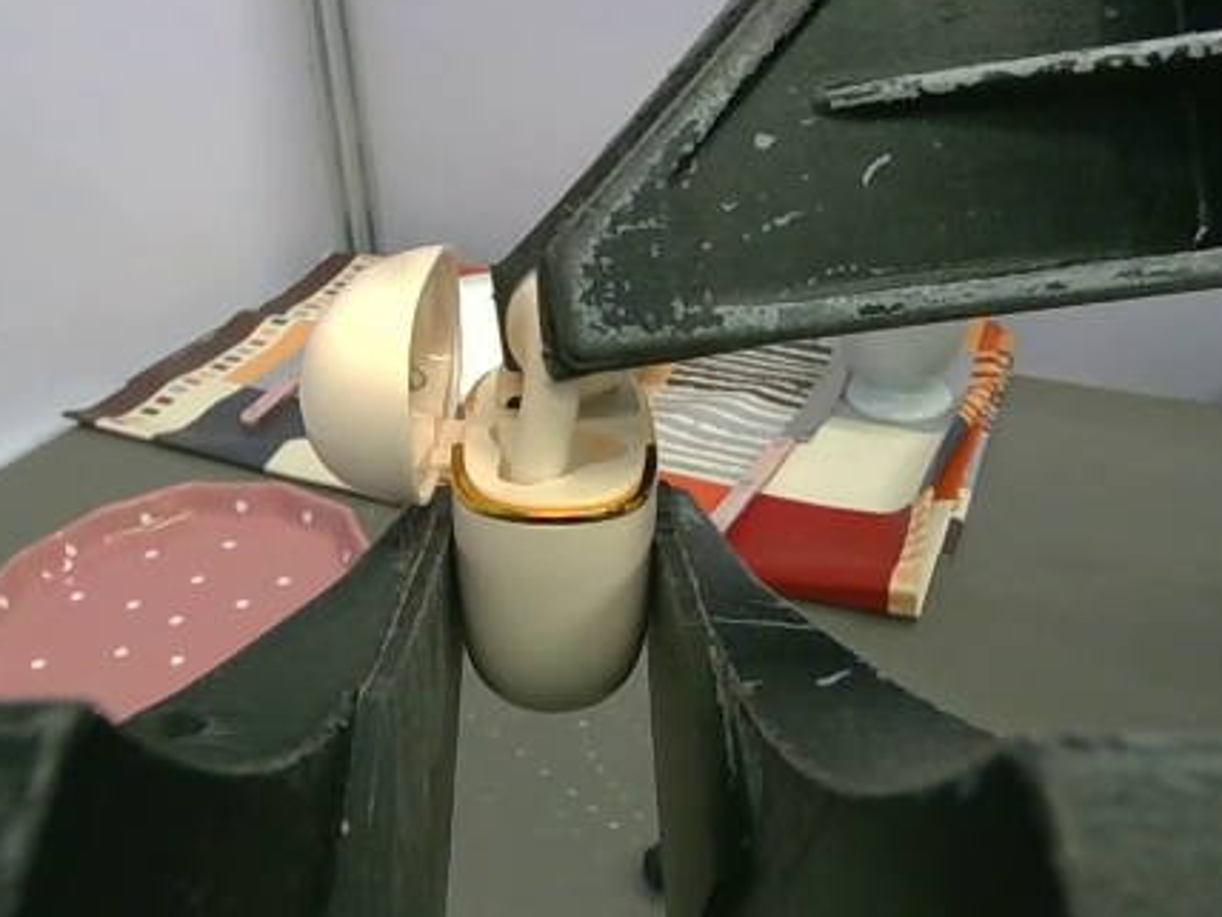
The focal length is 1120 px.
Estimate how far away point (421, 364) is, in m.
0.12
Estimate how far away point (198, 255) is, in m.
0.86
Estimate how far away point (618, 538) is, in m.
0.11
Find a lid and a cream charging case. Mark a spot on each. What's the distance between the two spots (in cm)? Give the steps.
Lid: pixel (378, 369), depth ≈ 11.0 cm
Cream charging case: pixel (555, 549), depth ≈ 11.2 cm
Gap across the image ≈ 2.5 cm
Depth gap = 11.2 − 11.0 = 0.2 cm
Straight-line distance = √(gap across the image² + depth gap²) = √(2.5² + 0.2²) = 2.5 cm
